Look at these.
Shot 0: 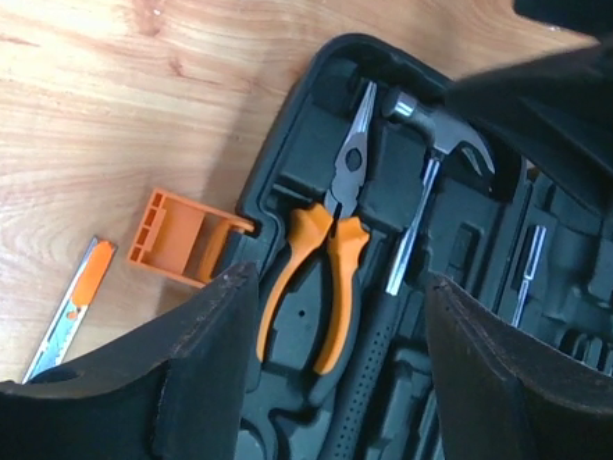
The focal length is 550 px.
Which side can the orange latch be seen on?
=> left
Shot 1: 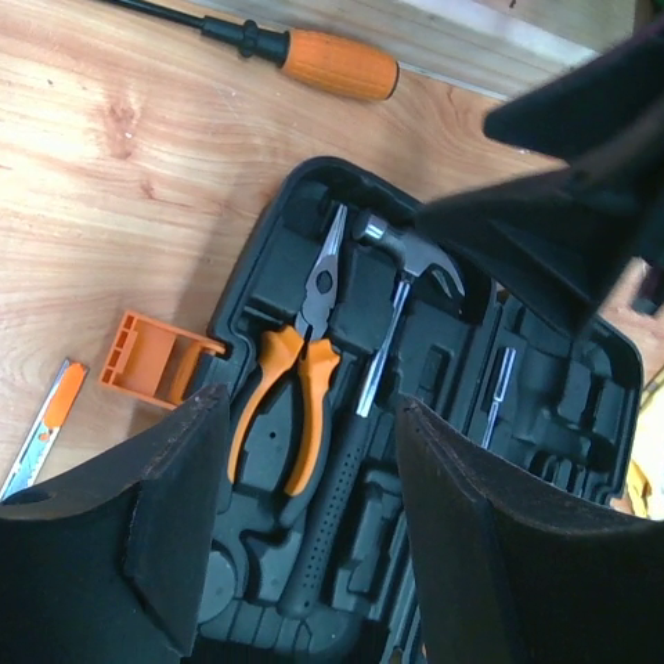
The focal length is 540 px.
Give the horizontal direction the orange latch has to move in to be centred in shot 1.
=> right
